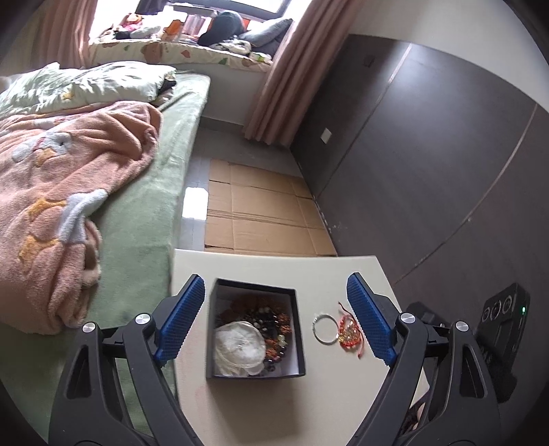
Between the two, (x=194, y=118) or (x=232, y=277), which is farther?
(x=194, y=118)

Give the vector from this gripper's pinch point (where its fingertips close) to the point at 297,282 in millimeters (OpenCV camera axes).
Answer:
(40, 72, 218)

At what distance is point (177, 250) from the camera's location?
298 millimetres

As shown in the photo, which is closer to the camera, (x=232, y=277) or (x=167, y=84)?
(x=232, y=277)

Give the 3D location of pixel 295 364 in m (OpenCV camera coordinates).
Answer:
(0.024, 0.169, 0.204)

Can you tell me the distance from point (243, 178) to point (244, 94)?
747mm

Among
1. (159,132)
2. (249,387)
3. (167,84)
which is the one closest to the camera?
(249,387)

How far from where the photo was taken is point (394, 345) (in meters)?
0.064

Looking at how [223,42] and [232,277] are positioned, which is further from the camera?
[223,42]

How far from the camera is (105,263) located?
0.747 feet

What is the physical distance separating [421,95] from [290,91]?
945mm

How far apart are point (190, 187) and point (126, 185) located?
73.9cm

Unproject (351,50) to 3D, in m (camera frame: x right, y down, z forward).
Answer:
(0.566, -1.236, 1.091)

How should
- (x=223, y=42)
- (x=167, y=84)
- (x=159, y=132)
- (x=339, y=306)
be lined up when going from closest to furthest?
(x=339, y=306)
(x=159, y=132)
(x=167, y=84)
(x=223, y=42)

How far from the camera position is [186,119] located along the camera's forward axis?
2.016 ft

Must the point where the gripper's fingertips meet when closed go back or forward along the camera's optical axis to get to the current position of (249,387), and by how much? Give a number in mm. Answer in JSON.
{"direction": "forward", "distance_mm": 70}

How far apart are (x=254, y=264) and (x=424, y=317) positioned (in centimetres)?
26.4

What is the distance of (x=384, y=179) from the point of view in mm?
877

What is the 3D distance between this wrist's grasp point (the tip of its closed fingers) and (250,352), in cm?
13.5

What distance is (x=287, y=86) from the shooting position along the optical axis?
1312 mm

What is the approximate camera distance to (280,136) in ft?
5.484

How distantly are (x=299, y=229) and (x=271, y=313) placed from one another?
3.003 feet

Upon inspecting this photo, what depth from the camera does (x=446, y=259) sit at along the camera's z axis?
55.4cm

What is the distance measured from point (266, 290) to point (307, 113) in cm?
171.1

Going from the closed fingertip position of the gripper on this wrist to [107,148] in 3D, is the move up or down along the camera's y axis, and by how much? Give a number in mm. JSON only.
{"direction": "up", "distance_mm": 177}

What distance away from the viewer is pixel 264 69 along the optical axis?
1290 millimetres

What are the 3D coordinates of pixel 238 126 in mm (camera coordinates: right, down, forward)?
(-295, -779, 1617)
